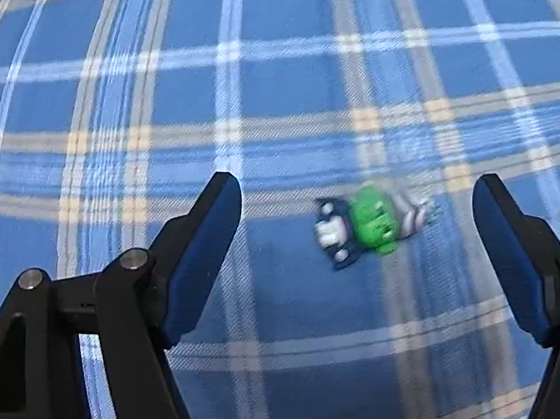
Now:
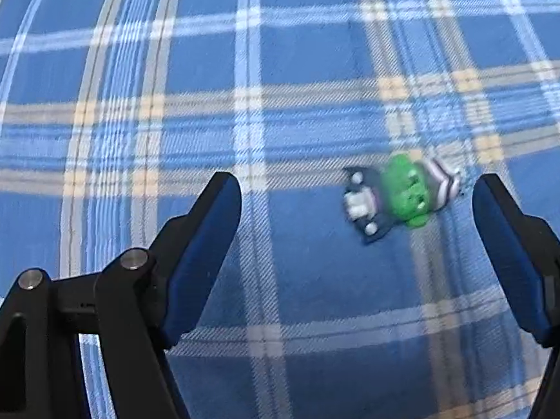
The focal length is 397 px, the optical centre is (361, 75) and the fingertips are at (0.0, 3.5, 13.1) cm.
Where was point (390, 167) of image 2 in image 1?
[359, 197]
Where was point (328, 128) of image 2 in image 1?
[302, 159]
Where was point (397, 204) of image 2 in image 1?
[364, 233]
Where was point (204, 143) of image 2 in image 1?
[187, 173]
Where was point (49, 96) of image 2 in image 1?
[43, 126]
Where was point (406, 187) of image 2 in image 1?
[374, 218]
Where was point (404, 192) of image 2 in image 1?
[371, 222]
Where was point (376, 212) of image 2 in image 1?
[345, 240]
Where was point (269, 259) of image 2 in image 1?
[248, 282]
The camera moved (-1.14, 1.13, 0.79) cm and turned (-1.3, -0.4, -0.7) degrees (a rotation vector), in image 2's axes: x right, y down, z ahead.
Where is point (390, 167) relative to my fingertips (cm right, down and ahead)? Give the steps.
Match in image 1: (359, 197)
Lens distortion: small
With the camera's turn undone = (359, 197) rotated by (1.3, 0.4, 0.7) degrees = (360, 187)
Parallax in x = 360 - 390 = -30 px
Pixels from centre = 360 - 361 = -1 px
Depth = (focal length * move right - pixels from centre * move ahead) / parallax = (397 * (-1.14) - (-1) * 0.79) / (-30) = (-452.58 - (-0.79)) / (-30) = -451.79 / (-30) = 15.1 cm
Right of the camera = (x - centre x) * depth / focal length = (390 - 361) * 15.1 / 397 = 1.1 cm
Down from the camera = (y - centre y) * depth / focal length = (167 - 75) * 15.1 / 397 = 3.5 cm
From the fingertips = (right, down, depth) - fingertips = (1.1, 3.5, 15.1) - (0.0, 3.5, 13.1) = (1.1, 0.0, 2.0) cm
Would closing now pinch that exact spot? no
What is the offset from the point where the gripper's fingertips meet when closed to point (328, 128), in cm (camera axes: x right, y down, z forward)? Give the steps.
Match in image 1: (302, 159)
Lens distortion: small
With the camera's turn undone = (302, 159) rotated by (1.3, 0.4, 0.7) degrees = (304, 149)
Parallax in x = 304 - 328 = -24 px
Pixels from centre = 304 - 361 = -57 px
Depth = (focal length * move right - pixels from centre * move ahead) / parallax = (397 * (-1.14) - (-57) * 0.79) / (-24) = (-452.58 - (-45.03)) / (-24) = -407.55 / (-24) = 17.0 cm
Right of the camera = (x - centre x) * depth / focal length = (328 - 361) * 17.0 / 397 = -1.4 cm
Down from the camera = (y - centre y) * depth / focal length = (128 - 75) * 17.0 / 397 = 2.3 cm
From the fingertips = (right, down, depth) - fingertips = (-1.4, 2.3, 17.0) - (0.0, 3.5, 13.1) = (-1.4, -1.2, 3.9) cm
Would closing now pinch that exact spot? no
